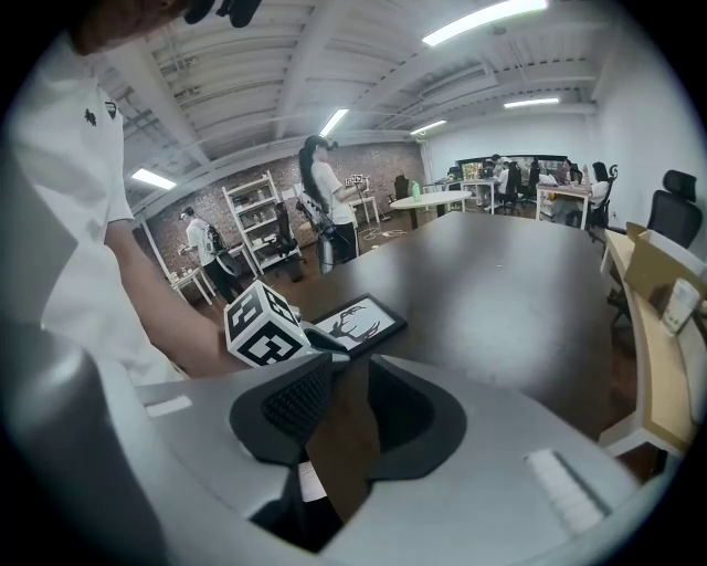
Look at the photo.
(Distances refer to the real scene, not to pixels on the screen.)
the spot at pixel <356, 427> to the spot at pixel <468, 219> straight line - 95.0 centimeters
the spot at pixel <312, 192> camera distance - 115.5 centimeters
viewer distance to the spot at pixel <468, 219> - 73.1 centimeters
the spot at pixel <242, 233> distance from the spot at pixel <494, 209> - 474.4 centimeters
